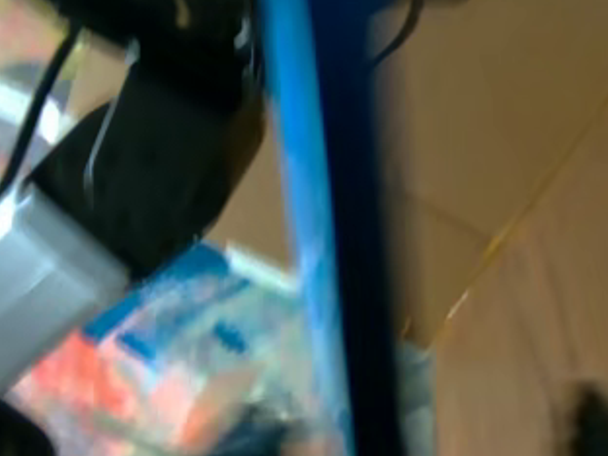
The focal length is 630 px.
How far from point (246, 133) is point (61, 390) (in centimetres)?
105.6

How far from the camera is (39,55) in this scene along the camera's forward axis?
90.8 centimetres

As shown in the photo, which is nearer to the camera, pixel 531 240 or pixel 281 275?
pixel 531 240

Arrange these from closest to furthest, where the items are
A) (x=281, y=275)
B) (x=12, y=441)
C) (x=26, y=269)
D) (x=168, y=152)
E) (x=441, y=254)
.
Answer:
(x=168, y=152), (x=26, y=269), (x=12, y=441), (x=441, y=254), (x=281, y=275)

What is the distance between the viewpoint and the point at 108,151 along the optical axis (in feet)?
0.740

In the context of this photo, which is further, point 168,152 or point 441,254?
point 441,254

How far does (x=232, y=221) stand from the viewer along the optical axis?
93.7 cm

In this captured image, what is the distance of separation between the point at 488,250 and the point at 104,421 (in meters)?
0.756

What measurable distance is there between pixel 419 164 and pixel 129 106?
2.159 ft

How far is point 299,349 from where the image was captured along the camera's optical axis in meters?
1.043

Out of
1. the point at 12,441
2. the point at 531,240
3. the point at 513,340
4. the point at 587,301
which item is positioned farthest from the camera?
the point at 531,240

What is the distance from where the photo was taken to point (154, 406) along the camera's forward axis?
115.8cm

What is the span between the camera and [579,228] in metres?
0.658

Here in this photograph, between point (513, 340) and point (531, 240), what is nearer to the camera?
point (513, 340)

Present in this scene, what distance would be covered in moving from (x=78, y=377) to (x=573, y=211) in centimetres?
87.4

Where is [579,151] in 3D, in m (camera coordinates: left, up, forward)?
(-0.345, 0.096, 0.748)

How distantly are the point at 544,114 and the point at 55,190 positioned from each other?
674mm

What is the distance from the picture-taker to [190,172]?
226mm

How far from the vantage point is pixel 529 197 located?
82.6 cm

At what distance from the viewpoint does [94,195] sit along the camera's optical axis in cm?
23.5

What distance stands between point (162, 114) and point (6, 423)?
24.0 cm

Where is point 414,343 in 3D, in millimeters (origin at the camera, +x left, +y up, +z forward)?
(-175, -181, 983)

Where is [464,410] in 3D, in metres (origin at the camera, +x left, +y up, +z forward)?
(-0.193, -0.217, 0.739)
